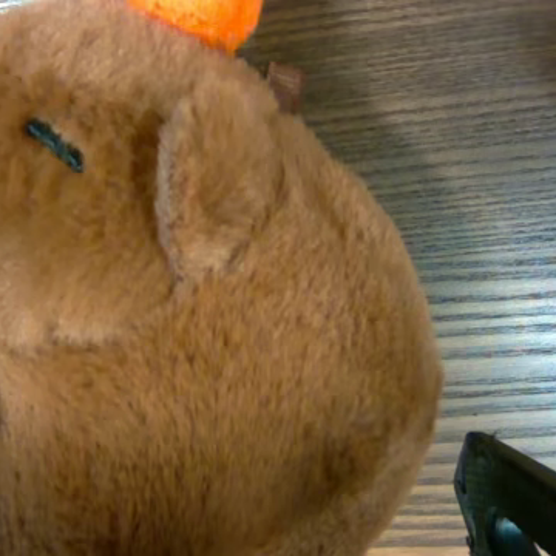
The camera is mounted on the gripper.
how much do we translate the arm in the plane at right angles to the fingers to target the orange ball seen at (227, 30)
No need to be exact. right: 2mm, up: 73mm
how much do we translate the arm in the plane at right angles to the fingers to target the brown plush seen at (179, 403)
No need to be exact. left: 4mm, up: 32mm
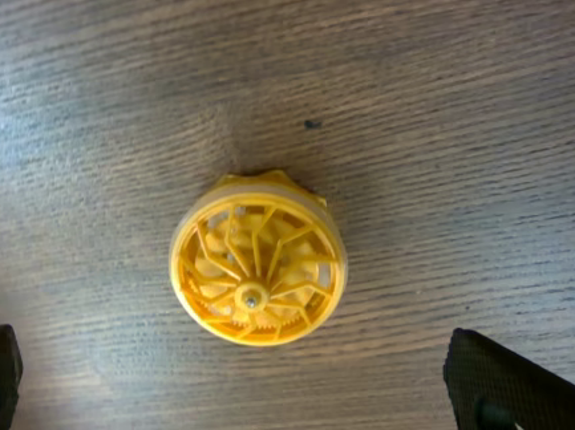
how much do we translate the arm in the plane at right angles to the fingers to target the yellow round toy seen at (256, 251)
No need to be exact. right: 5mm, up: 8mm
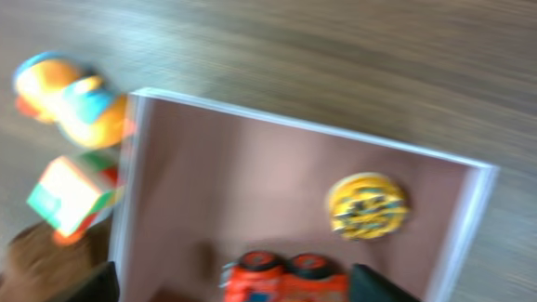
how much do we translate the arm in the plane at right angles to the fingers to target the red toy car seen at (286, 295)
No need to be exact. right: 35mm, down: 101mm
